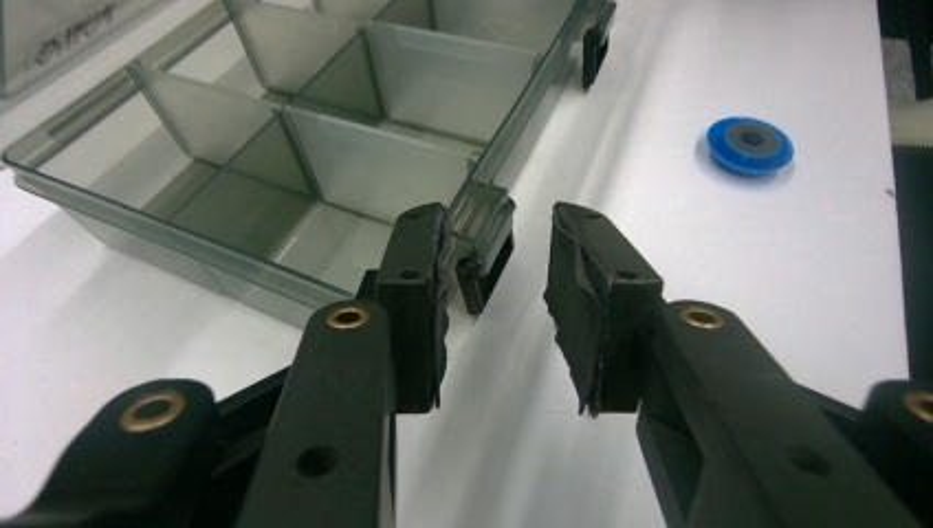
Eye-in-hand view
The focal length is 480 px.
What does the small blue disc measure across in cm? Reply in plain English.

Around 2.8 cm, I'd say.

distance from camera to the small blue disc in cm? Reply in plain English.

Around 16.9 cm.

